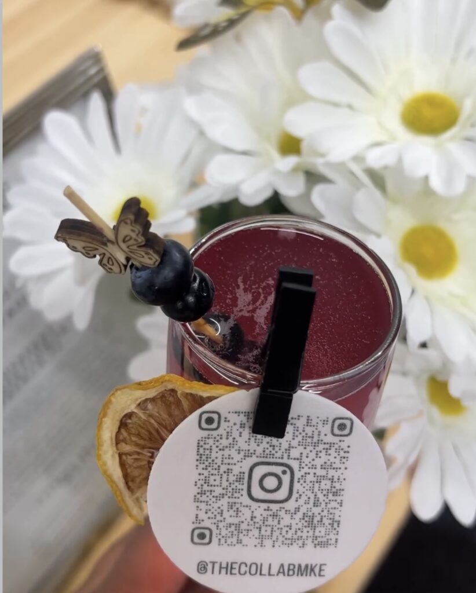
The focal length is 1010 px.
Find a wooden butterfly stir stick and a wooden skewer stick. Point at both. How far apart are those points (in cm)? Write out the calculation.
Wooden butterfly stir stick: pixel (119, 242), depth: about 26.3 cm
Wooden skewer stick: pixel (119, 252), depth: about 26.6 cm
Offset in the image plane: about 0.2 cm
Depth offset = 26.6 - 26.3 = 0.3 cm
Total distance = sqrt(offset in the image plane^2 + depth offset^2) = sqrt(0.2^2 + 0.3^2) = 0.4 cm
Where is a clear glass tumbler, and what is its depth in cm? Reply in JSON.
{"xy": [334, 318], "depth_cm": 34.0}
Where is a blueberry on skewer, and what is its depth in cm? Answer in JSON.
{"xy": [164, 276], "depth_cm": 27.1}
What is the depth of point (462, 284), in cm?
36.7
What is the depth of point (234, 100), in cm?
39.1
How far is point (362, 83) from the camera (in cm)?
37.6
